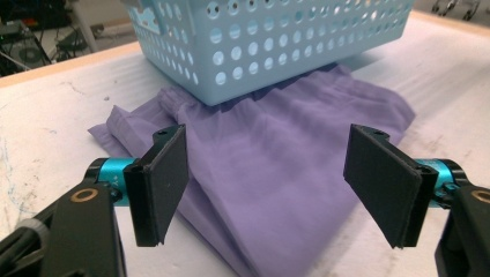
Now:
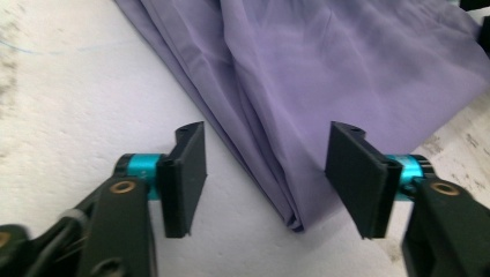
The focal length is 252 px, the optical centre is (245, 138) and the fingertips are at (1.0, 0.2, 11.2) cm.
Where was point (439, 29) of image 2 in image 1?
[353, 100]
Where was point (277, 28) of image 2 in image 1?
[228, 139]
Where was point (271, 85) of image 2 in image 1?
[225, 188]
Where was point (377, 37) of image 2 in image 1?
[306, 123]
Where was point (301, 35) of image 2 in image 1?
[247, 139]
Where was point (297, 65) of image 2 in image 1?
[247, 168]
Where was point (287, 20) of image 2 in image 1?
[235, 130]
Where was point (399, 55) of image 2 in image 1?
[327, 133]
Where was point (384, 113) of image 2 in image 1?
[324, 184]
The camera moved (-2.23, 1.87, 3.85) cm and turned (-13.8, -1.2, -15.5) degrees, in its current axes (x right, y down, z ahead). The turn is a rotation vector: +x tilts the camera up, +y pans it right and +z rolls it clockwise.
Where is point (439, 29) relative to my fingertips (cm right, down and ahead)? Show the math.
Same point in image 1: (353, 100)
Lens distortion: small
With the camera's turn undone = (353, 100) rotated by (13.8, 1.2, 15.5) degrees = (380, 68)
Parallax in x = 380 - 439 = -59 px
Pixels from centre = 380 - 245 = 135 px
Depth = (focal length × move right - pixels from centre × move ahead) / parallax = (252 × (-2.23) - 135 × 3.85) / (-59) = (-561.96 - 519.75) / (-59) = -1081.71 / (-59) = 18.3 cm
Right of the camera ≈ 14.3 cm
Down from the camera ≈ -8.0 cm
Offset = (right, down, depth) - fingertips = (14.3, -8.0, 18.3) - (1.0, 0.2, 11.2) = (13.3, -8.2, 7.1) cm
If I closed now, would that point be between the fingertips? no
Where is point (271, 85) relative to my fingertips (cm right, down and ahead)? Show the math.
Same point in image 1: (225, 188)
Lens distortion: small
With the camera's turn undone = (225, 188) rotated by (13.8, 1.2, 15.5) degrees = (226, 121)
Parallax in x = 226 - 271 = -45 px
Pixels from centre = 226 - 245 = -19 px
Depth = (focal length × move right - pixels from centre × move ahead) / parallax = (252 × (-2.23) - (-19) × 3.85) / (-45) = (-561.96 - (-73.15)) / (-45) = -488.81 / (-45) = 10.9 cm
Right of the camera = (x - centre x) × depth / focal length = (271 - 245) × 10.9 / 252 = 1.1 cm
Down from the camera = (y - centre y) × depth / focal length = (85 - 138) × 10.9 / 252 = -2.3 cm
Offset = (right, down, depth) - fingertips = (1.1, -2.3, 10.9) - (1.0, 0.2, 11.2) = (0.1, -2.5, -0.3) cm
If I closed now, would that point be between the fingertips? no
